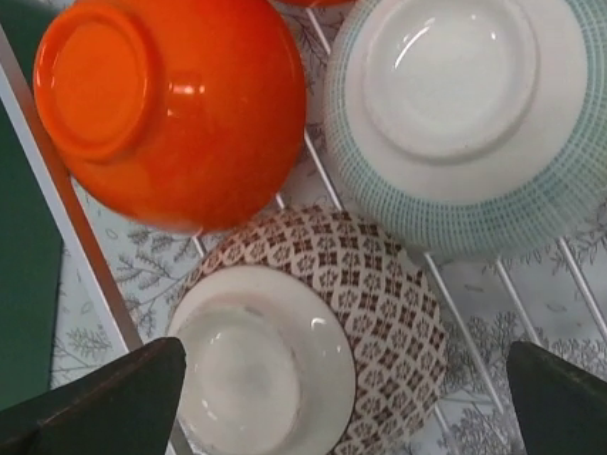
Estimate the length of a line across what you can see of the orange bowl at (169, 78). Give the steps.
Physical span ~ 9.8 cm
Edge pixels: (35, 79), (304, 115)
Span in the image = sqrt((304 - 35)**2 + (115 - 79)**2) = 271 px
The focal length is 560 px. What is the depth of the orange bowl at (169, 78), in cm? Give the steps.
Depth = focal length * physical span / span in the image = 560 * 9.8 / 271 = 20.3 cm
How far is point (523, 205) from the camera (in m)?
0.168
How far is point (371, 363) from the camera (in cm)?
18.4
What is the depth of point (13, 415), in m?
0.093
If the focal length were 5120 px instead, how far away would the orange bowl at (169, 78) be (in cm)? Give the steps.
Depth = focal length * physical span / span in the image = 5120 * 9.8 / 271 = 185.2 cm
